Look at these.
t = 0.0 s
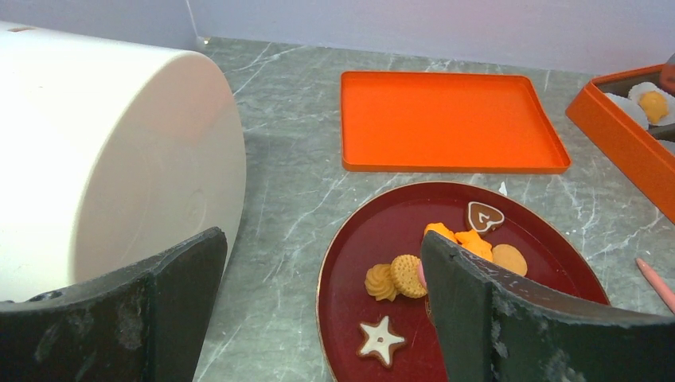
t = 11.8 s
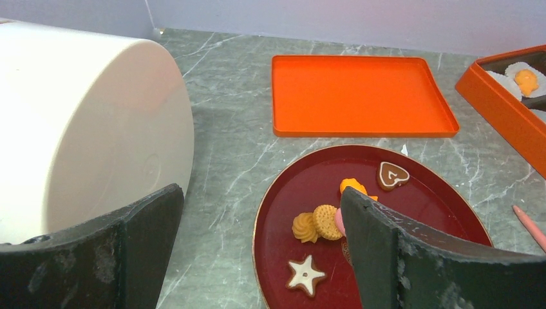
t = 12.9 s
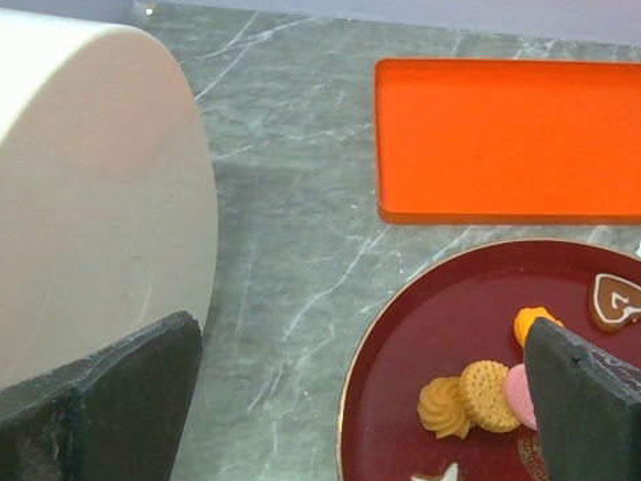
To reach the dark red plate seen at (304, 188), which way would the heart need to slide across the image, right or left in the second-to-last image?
Left
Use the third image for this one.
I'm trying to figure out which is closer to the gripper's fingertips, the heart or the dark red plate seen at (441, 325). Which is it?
The dark red plate
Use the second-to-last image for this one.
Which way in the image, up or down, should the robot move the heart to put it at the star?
Down
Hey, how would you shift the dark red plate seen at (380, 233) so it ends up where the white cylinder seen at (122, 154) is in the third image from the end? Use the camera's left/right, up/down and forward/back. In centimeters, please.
Left by 16.7 centimetres; up by 6.8 centimetres; back by 23.3 centimetres
